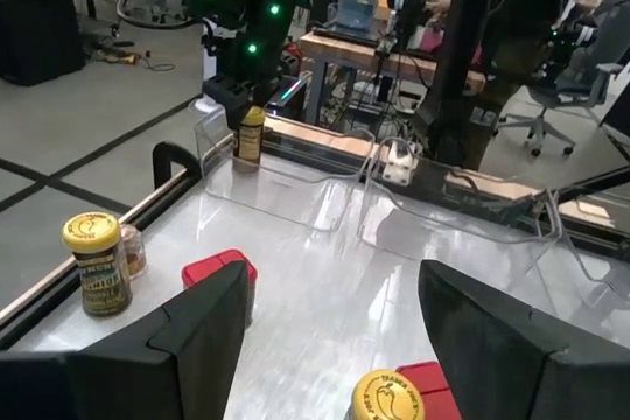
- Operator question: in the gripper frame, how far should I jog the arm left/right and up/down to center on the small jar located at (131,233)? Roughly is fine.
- To line the gripper up with the small jar located at (131,233) in its own frame, it should move 21 centimeters left and 11 centimeters down.
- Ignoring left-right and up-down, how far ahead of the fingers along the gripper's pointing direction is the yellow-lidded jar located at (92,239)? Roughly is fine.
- About 21 centimeters.
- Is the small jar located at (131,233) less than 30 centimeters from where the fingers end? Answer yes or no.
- no
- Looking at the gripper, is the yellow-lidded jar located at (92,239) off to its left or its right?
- Left, that's it.
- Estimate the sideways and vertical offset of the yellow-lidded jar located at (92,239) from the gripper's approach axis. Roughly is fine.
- It's 20 centimeters left and 8 centimeters down in the gripper's frame.
